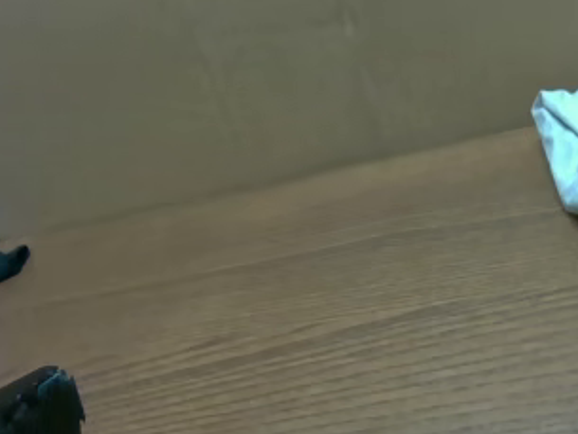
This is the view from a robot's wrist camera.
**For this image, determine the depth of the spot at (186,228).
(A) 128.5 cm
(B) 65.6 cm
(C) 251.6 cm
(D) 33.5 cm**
(B)

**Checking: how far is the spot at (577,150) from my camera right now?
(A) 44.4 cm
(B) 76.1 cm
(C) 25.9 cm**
(A)

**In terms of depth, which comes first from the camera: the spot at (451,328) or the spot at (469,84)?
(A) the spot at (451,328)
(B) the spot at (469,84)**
(A)

